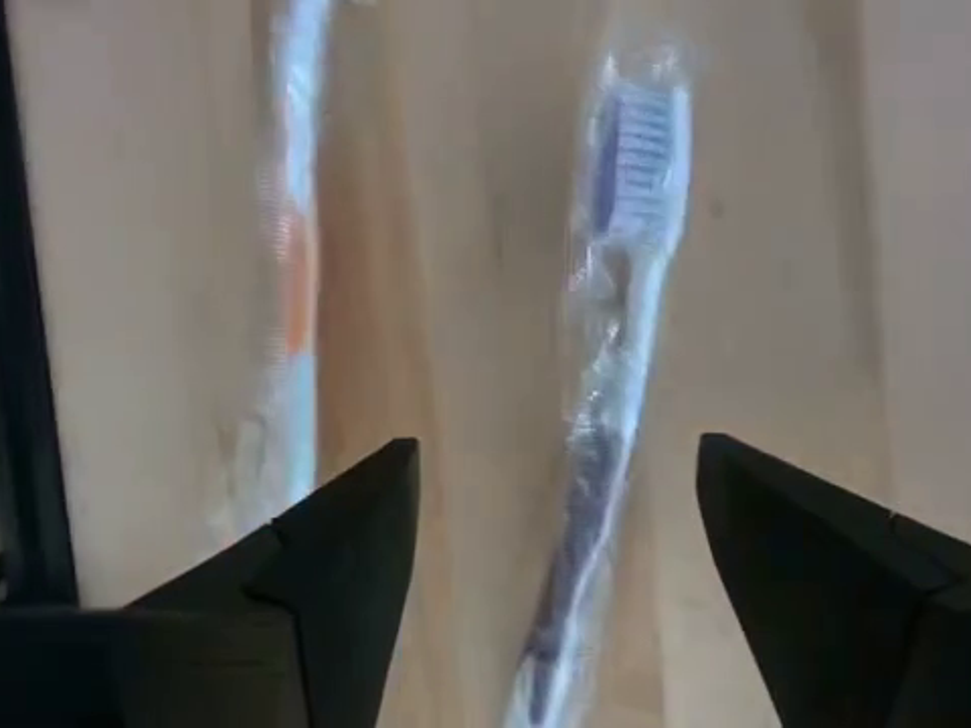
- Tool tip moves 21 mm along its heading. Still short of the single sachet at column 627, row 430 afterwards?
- not found
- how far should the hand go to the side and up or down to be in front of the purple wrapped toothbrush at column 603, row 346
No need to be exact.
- right: 9 mm; up: 11 mm
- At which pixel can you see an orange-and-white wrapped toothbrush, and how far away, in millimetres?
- column 288, row 241, 146 mm
